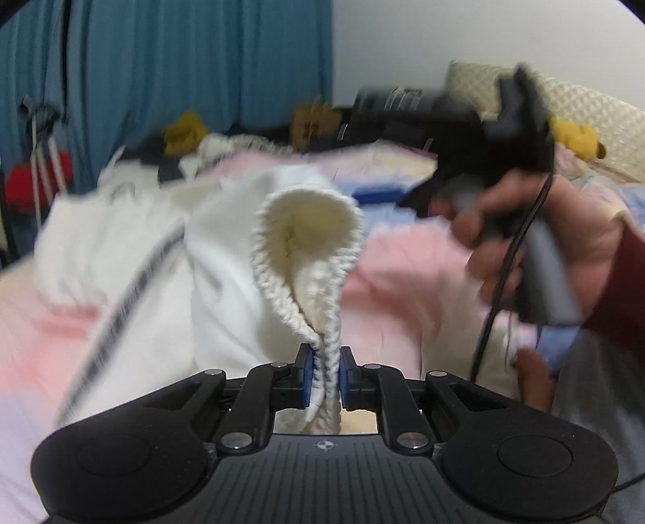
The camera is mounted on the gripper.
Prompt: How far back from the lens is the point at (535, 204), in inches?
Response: roughly 6.4 in

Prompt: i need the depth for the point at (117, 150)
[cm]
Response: roughly 118.0 cm

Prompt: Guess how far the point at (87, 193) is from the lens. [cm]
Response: roughly 114.7 cm

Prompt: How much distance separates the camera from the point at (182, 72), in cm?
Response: roughly 124.5 cm

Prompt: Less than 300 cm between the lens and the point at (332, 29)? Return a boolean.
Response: true

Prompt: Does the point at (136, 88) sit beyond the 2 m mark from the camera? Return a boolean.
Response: false

